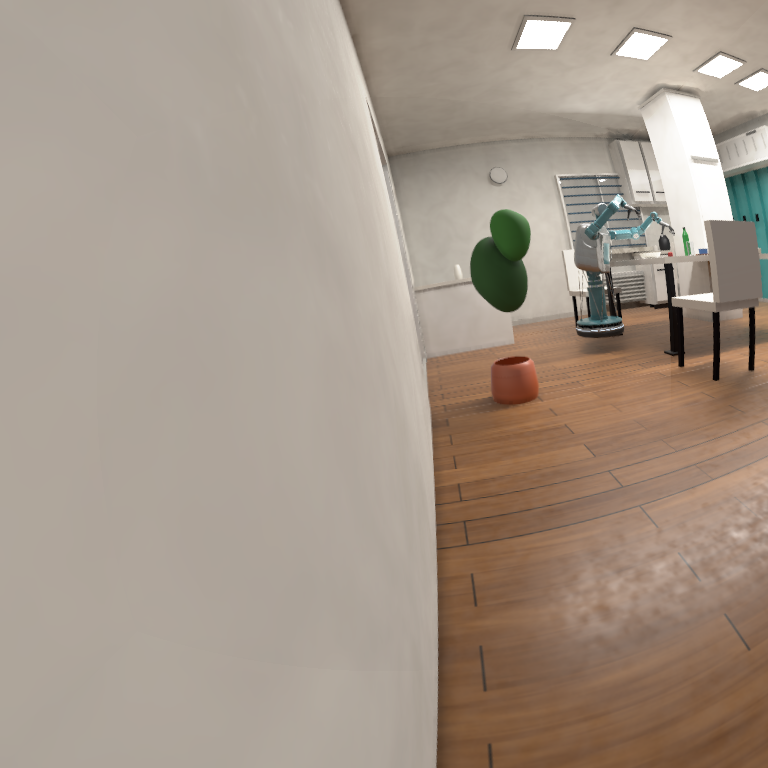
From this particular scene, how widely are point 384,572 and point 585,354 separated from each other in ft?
10.374

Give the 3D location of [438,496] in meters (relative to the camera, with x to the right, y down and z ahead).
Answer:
(0.212, 0.437, 1.365)

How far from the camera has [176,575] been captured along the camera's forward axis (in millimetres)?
86

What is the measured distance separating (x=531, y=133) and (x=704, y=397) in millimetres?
4855

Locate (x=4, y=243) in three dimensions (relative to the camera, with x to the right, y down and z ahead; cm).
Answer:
(-8.2, -3.0, 4.4)

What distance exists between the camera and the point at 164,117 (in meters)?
0.099

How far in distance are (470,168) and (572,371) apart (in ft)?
12.932

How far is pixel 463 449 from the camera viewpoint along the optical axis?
1719mm

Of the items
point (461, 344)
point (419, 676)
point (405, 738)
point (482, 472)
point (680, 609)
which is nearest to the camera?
point (405, 738)

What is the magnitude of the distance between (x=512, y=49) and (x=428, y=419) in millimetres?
3394

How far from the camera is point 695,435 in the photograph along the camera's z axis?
47.54 inches

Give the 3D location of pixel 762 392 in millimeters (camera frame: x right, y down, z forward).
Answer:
(2172, 49, 1290)

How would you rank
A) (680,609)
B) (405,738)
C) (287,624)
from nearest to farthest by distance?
(287,624), (405,738), (680,609)

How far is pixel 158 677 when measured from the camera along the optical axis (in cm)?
6.2

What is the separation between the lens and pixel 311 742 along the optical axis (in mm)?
116

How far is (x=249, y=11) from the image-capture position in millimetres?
172

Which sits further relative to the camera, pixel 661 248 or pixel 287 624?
pixel 661 248

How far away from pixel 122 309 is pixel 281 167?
20.3cm

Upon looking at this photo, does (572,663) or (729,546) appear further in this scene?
(729,546)

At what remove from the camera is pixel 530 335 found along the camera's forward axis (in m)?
4.299

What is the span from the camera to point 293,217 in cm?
24.8

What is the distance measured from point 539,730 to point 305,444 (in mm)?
731

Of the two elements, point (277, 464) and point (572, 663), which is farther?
point (572, 663)
